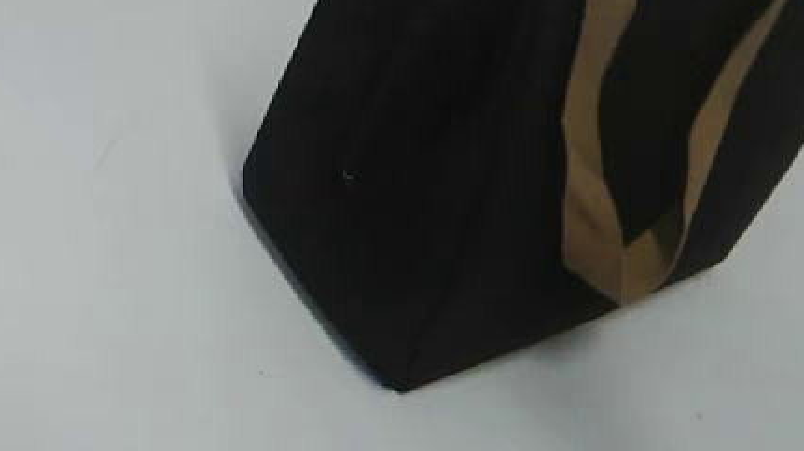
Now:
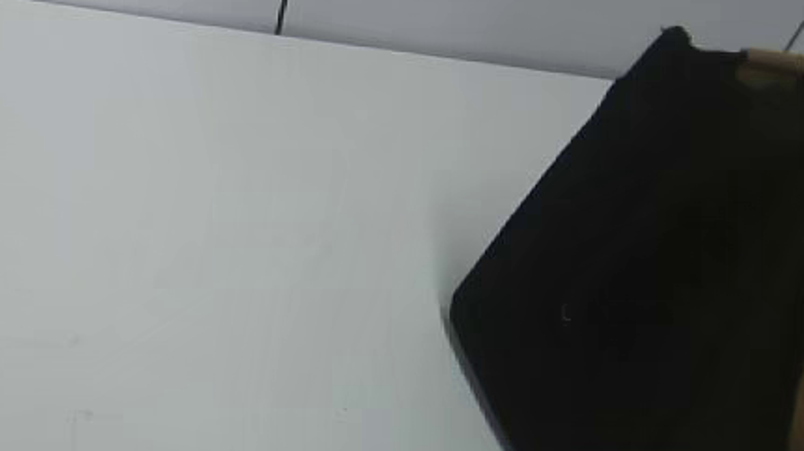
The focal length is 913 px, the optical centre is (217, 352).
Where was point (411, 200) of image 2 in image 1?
[182, 73]
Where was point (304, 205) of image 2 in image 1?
[73, 98]
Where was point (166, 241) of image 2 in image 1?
out of view
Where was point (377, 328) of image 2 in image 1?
[171, 217]
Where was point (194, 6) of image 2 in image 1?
out of view
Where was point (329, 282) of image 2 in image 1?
[113, 177]
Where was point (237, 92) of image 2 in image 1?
out of view
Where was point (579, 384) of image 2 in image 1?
[369, 238]
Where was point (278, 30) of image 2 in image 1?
out of view
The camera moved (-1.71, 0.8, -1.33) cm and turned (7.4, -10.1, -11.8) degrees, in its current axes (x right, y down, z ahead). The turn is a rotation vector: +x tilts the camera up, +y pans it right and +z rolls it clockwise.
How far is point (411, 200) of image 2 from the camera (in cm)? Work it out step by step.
In image 1: (182, 73)
Lens distortion: small
Without the rotation = (182, 73) rotated by (-7.4, 10.1, 11.8) degrees = (387, 209)
Shift in x = 387 - 411 = -24 px
Pixels from centre = 387 - 217 = 170 px
Depth = (focal length * move right - pixels from centre * move ahead) / shift = (913 * (-1.71) - 170 * (-1.33)) / (-24) = (-1561.23 - (-226.1)) / (-24) = -1335.13 / (-24) = 55.6 cm
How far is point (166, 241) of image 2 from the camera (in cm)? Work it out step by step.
In image 1: out of view, so can't triangulate
Depth ~ 50.0 cm
